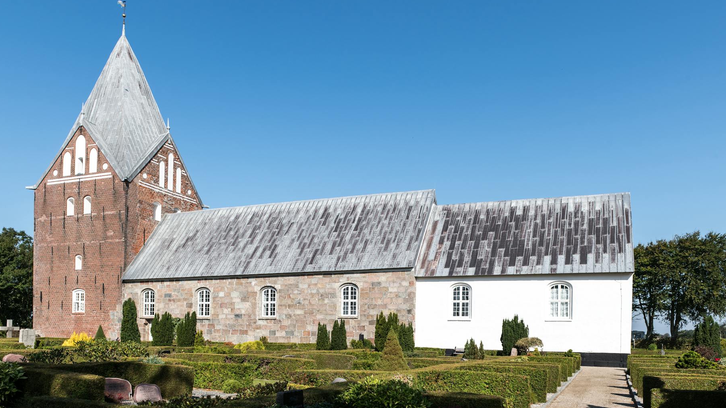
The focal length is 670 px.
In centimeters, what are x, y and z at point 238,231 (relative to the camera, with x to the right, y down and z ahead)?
(-587, 129, 3133)

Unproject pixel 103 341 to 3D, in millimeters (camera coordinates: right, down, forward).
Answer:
(-7098, 3772, 18160)

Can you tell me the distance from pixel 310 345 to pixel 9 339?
1250cm

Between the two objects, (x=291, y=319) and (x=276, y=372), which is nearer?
(x=276, y=372)

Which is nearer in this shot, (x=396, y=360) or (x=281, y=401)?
(x=281, y=401)

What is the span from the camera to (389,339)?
53.3 ft

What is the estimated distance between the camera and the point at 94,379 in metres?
11.7

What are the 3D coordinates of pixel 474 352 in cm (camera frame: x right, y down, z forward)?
(346, 462, 2073)

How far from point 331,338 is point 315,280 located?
8.98 ft

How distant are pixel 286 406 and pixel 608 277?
1757 centimetres

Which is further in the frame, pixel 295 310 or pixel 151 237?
pixel 151 237

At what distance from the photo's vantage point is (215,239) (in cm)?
3128

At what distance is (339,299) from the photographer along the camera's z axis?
26873 millimetres

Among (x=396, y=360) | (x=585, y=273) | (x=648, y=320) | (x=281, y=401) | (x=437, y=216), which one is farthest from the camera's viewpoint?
(x=648, y=320)

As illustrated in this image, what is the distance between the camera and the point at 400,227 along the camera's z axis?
28.0 meters

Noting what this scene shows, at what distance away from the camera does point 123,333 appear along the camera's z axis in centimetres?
2947

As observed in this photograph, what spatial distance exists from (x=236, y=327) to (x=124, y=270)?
677 cm

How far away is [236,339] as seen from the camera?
93.3 feet

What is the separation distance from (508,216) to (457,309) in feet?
15.1

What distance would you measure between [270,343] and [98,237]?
10.8 m

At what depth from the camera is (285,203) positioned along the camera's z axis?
106ft

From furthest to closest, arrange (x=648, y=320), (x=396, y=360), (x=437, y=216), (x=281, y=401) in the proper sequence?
(x=648, y=320) > (x=437, y=216) > (x=396, y=360) > (x=281, y=401)

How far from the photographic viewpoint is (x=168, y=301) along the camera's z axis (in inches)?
1179
